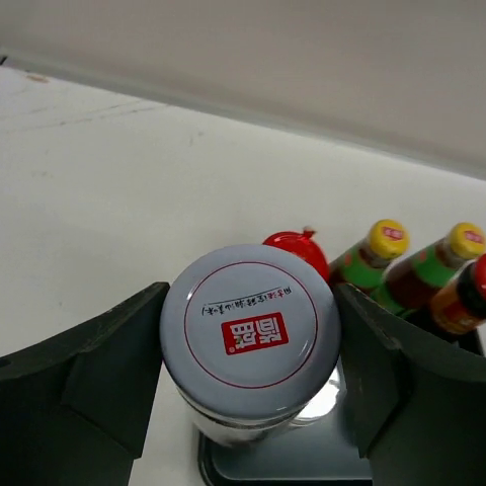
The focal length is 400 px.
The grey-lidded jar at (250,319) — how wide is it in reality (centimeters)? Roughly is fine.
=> Roughly 6 cm.
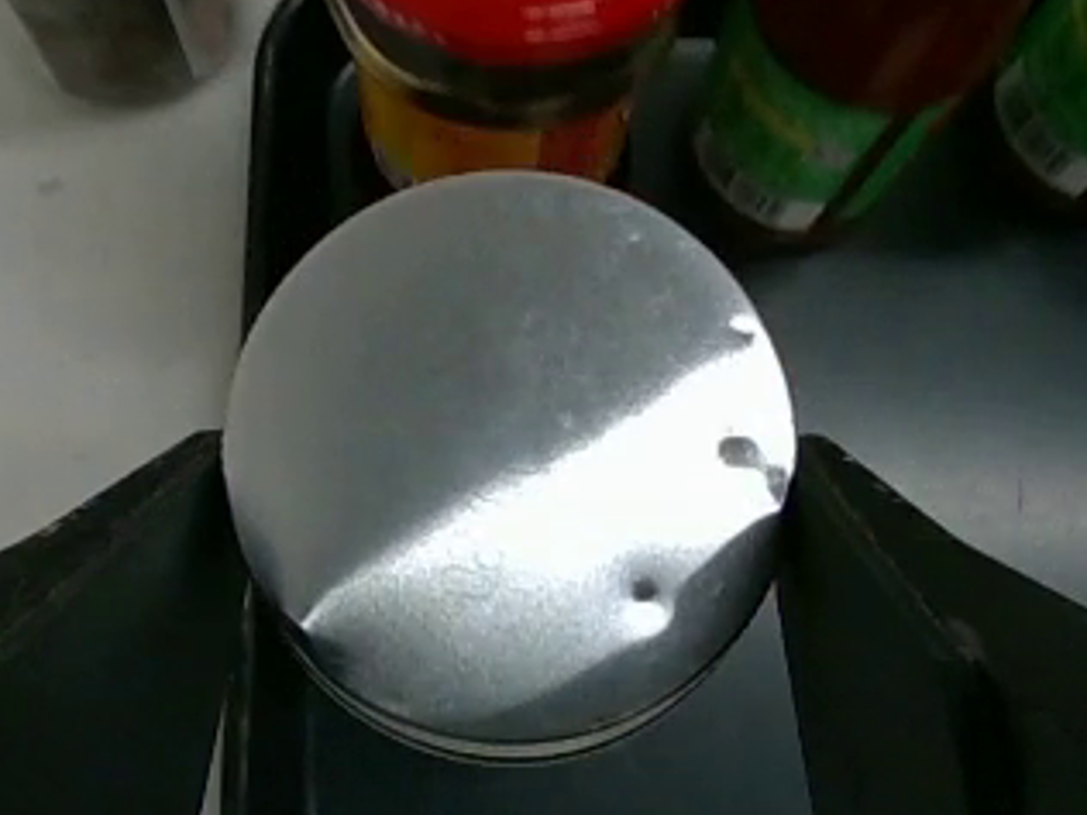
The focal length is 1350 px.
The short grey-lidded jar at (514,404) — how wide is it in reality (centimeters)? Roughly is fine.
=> Roughly 5 cm.
